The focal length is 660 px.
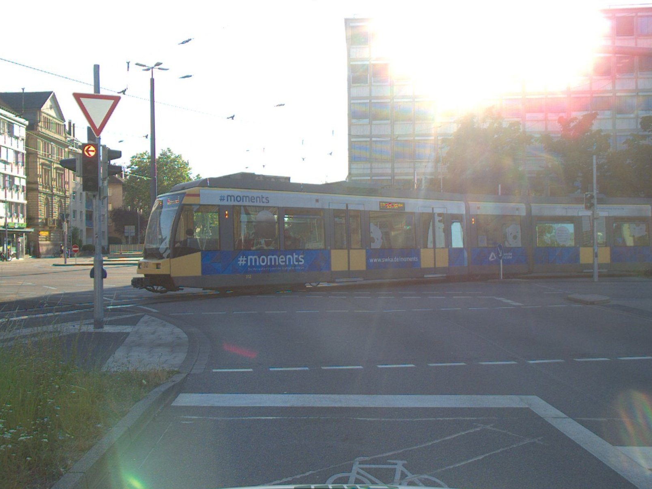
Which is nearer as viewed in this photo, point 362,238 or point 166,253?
point 166,253

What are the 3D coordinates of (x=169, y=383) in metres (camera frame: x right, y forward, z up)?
(-1.64, 6.87, -1.39)

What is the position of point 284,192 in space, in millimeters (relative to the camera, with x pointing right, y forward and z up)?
(-1286, 20104, 1502)

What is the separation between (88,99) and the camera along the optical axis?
11.4 metres

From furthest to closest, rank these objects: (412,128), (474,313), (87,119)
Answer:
(412,128), (474,313), (87,119)

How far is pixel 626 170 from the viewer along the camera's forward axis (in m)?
47.0

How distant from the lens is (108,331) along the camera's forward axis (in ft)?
36.7

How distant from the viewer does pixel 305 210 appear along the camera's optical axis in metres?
23.4

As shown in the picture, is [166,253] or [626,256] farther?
[626,256]

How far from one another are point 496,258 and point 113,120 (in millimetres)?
18174

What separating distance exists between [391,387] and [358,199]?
15266 mm

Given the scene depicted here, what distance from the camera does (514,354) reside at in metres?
9.23

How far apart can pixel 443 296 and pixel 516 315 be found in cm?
461

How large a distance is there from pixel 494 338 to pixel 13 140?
258 ft

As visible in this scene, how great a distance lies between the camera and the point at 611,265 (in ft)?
93.0

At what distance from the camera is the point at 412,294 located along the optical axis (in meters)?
19.5

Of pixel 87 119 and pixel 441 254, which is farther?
pixel 441 254

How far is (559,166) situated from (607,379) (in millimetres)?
43637

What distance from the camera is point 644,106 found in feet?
177

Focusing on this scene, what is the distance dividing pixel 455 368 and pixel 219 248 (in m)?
11.4

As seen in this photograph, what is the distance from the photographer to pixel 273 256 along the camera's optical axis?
19685 millimetres

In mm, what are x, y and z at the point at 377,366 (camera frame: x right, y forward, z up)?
(642, 8257, -1461)

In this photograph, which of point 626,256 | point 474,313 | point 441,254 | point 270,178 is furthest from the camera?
point 626,256
